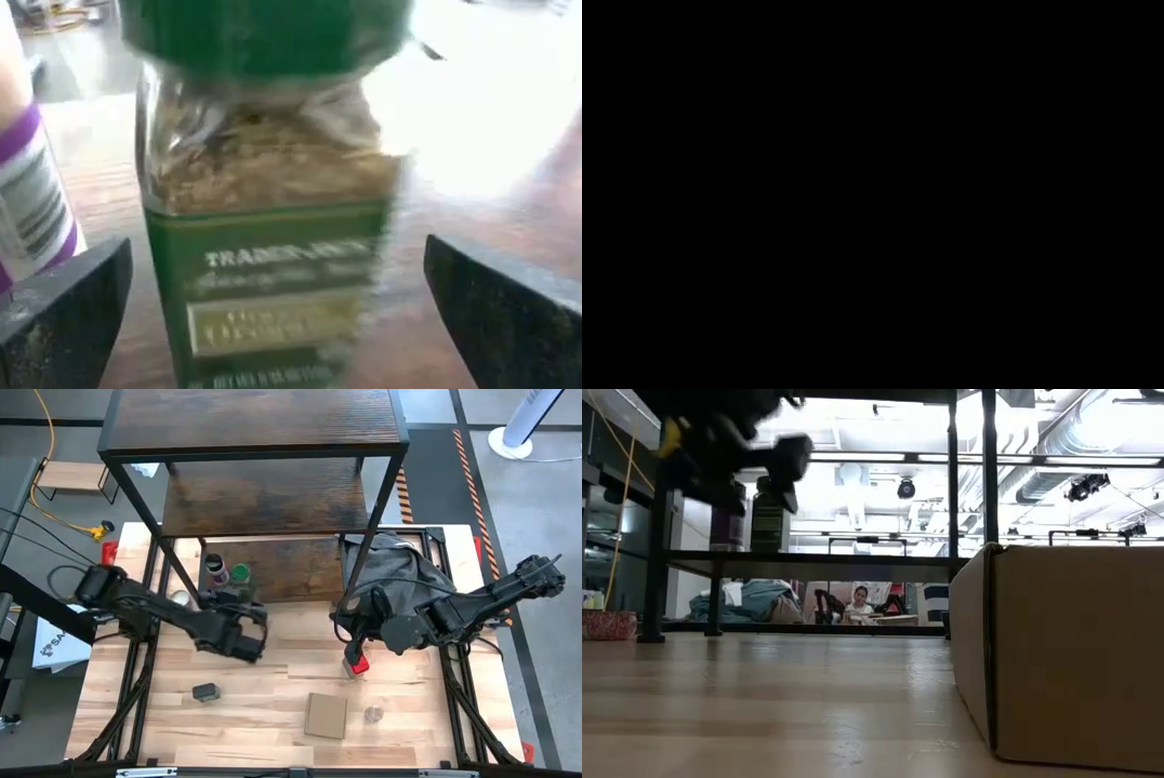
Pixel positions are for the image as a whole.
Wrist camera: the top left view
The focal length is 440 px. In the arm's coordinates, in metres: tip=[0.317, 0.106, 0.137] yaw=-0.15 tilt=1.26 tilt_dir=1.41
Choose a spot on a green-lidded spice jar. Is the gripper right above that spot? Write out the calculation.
Green-lidded spice jar: pixel (263, 230)
Going straight down, the gripper lands at: (263, 336)
Error right in the picture ≈ -0.005 m
Error up in the picture ≈ -0.021 m (measured in the arm's xy plane; from this camera angle, the point appears above the landing spot)
Picture right, in the arm's axes = (cos(yaw), sin(yaw)) = (cos(-0.15), sin(-0.15)) = (0.989, -0.149)
Picture up, in the arm's axes = (-sin(yaw), cos(yaw)) = (0.149, 0.989)
Move = error right · picture right + error up · picture up = -0.005 · (0.989, -0.149) + (-0.021) · (0.149, 0.989) = (-0.008, -0.020) m
Goal = tip + move = (0.317, 0.106) + (-0.008, -0.020) = (0.309, 0.086) m
Length of the move = √((-0.008)² + (-0.020)²) = 0.022 m
Lined up (within 0.02 m)? 0.022 ≥ 0.02, so no
